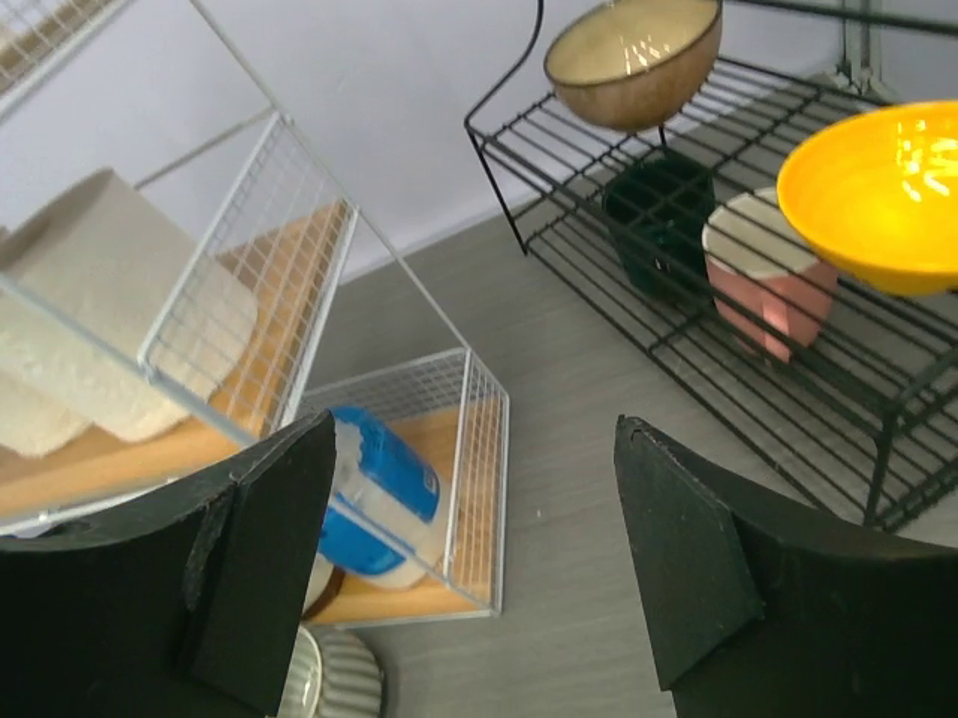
- How far forward, along the gripper's axis, is the yellow bowl at (870, 186) from the tips of the jaws?
- Around 17.6 cm.
- How far across, left or right, is the yellow bowl at (870, 186) from the jaws?
- Right 20.1 cm.
